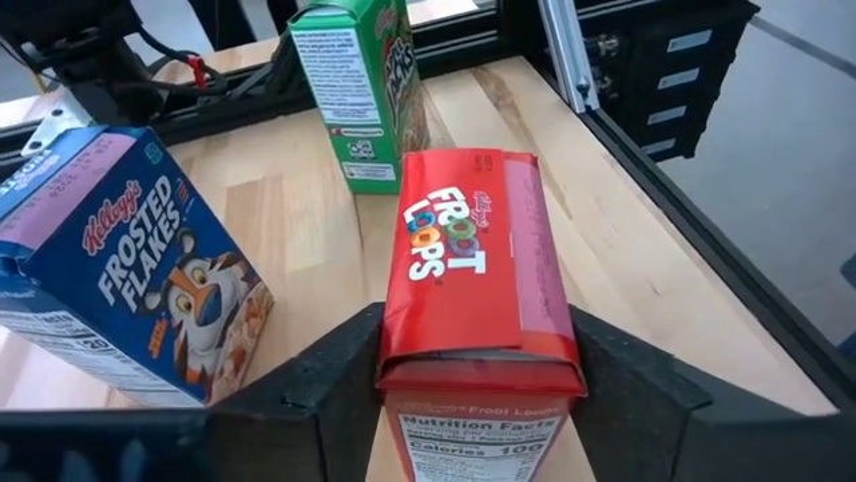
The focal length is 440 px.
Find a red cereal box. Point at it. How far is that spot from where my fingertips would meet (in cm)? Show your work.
Where the fingertips would meet: at (471, 321), depth ≈ 11.0 cm
Red cereal box: at (483, 386), depth ≈ 8.3 cm
Forward = object depth − fingertip depth = 8.3 − 11.0 = -2.7 cm
Right of the fingertips ≈ 0.0 cm
Down from the fingertips ≈ 0.8 cm
Total distance = √(forward² + right² + down²) = √((-2.7)² + 0.0² + 0.8²) = 2.8 cm
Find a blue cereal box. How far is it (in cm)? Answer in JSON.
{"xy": [135, 293], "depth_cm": 16.2}
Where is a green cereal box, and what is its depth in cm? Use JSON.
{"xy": [352, 35], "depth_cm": 21.7}
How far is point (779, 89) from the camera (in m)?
1.626
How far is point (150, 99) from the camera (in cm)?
37.5
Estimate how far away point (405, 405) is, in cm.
9.2
